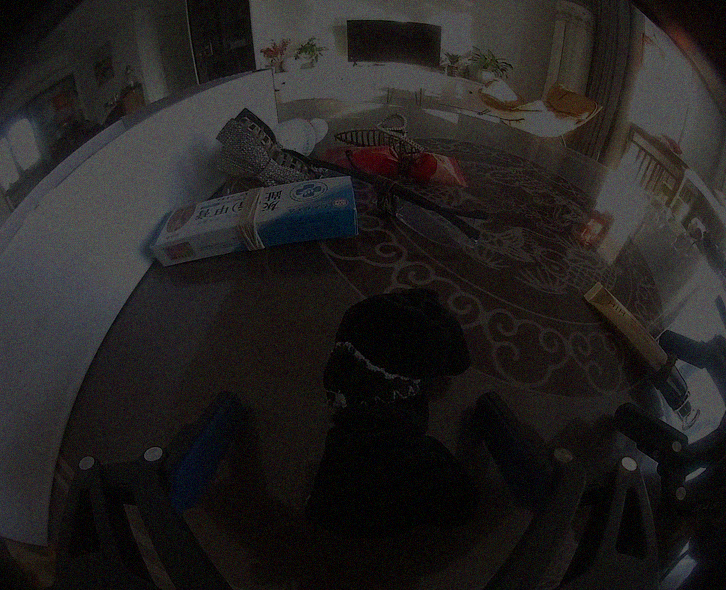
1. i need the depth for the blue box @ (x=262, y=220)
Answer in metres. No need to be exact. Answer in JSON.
{"answer_m": 0.15}
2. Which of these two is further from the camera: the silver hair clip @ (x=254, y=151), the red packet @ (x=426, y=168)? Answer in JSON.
{"answer": "red packet"}
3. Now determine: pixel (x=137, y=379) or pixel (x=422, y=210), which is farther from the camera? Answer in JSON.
{"answer": "pixel (x=422, y=210)"}
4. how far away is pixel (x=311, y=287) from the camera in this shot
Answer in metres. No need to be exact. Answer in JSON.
{"answer_m": 0.15}
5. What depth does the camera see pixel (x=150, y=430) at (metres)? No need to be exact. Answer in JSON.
{"answer_m": 0.10}
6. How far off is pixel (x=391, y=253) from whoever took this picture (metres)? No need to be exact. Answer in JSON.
{"answer_m": 0.17}
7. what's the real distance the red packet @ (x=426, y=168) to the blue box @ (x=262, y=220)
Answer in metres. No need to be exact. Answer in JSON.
{"answer_m": 0.14}
